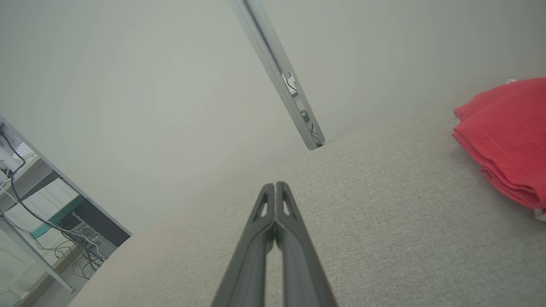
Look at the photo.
1. Which is further into the scene, point [114, 281] or point [348, 186]? Reply in plain English.
It would be point [114, 281].
2. Which is further into the scene, point [483, 259] or point [122, 140]? Reply in plain English.
It would be point [122, 140].
3. Which is further into the scene, point [466, 170] or point [135, 105]? Reply in plain English.
It would be point [135, 105].
4. Point [359, 25] is how far from the camera, in centimetres? Reply in plain English.
55.8 centimeters.
5. What's the as-the-crow-flies distance from point [114, 281] to point [135, 105], in centimetres? Reply in plain English.
approx 55.4 centimeters
6. what is distance between point [483, 259] and point [348, 186]
Measure in centimetres. Reply in plain English.
They're about 15.2 centimeters apart.
